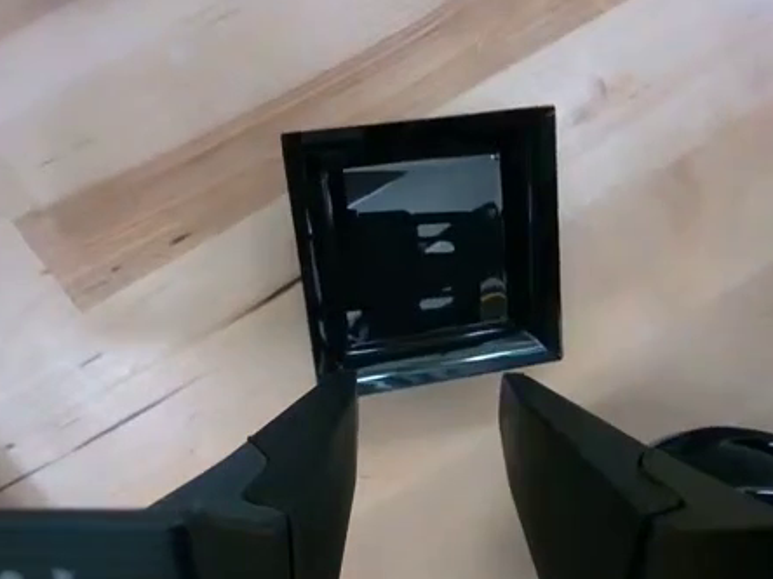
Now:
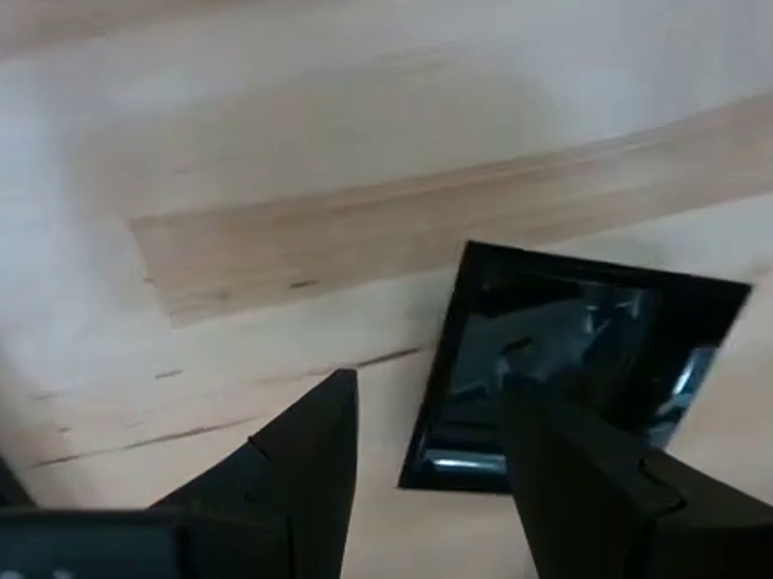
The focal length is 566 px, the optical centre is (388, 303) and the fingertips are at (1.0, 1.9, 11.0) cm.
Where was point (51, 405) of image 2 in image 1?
out of view
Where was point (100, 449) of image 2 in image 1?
[50, 459]
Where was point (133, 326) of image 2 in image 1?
[44, 320]
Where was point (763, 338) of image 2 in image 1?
[621, 177]
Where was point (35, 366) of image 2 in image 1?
out of view
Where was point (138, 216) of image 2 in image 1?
[21, 214]
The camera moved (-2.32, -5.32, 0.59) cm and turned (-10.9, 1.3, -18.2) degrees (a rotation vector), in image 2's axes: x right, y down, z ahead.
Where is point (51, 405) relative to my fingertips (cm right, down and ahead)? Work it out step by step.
In image 1: out of view, so can't triangulate
Depth ~ 13.2 cm
Right of the camera = (x - centre x) * depth / focal length = (51 - 388) * 13.2 / 566 = -7.9 cm
Down from the camera = (y - centre y) * depth / focal length = (405 - 303) * 13.2 / 566 = 2.4 cm
From the fingertips = (right, down, depth) - fingertips = (-7.9, 2.4, 13.2) - (1.0, 1.9, 11.0) = (-8.9, 0.5, 2.2) cm
Would closing now pinch that exact spot? no
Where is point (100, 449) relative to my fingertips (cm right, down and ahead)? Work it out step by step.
In image 1: (50, 459)
Lens distortion: small
With the camera's turn undone = (50, 459) rotated by (10.9, -1.3, 18.2) degrees = (23, 237)
Shift in y = 237 - 449 = -212 px
Pixels from centre = 237 - 303 = -66 px
Depth = (focal length * move down - pixels from centre * move ahead) / shift = (566 * (-5.32) - (-66) * 0.59) / (-212) = (-3011.12 - (-38.94)) / (-212) = -2972.18 / (-212) = 14.0 cm
Right of the camera = (x - centre x) * depth / focal length = (100 - 388) * 14.0 / 566 = -7.1 cm
Down from the camera = (y - centre y) * depth / focal length = (449 - 303) * 14.0 / 566 = 3.6 cm
From the fingertips = (right, down, depth) - fingertips = (-7.1, 3.6, 14.0) - (1.0, 1.9, 11.0) = (-8.1, 1.7, 3.0) cm
Would closing now pinch that exact spot? no
